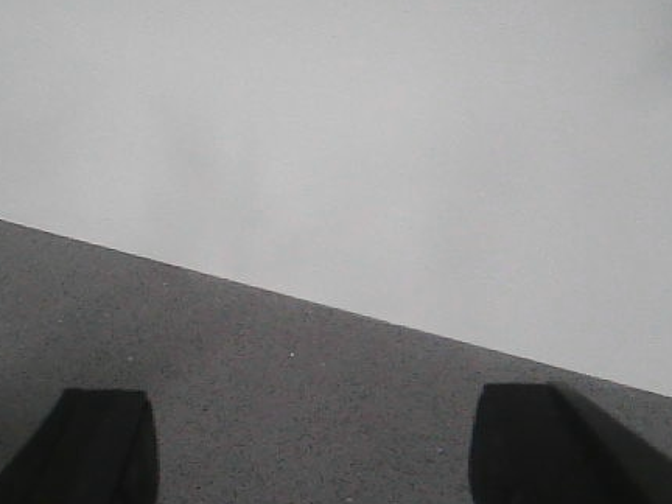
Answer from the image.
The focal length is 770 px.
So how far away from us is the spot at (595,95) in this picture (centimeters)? 55.2 centimeters
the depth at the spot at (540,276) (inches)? 24.8 inches
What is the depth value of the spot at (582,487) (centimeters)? 9.1 centimeters
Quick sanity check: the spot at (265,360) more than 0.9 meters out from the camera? nope
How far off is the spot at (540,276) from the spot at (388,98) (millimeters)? 190 millimeters
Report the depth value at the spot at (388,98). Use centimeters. 62.2 centimeters
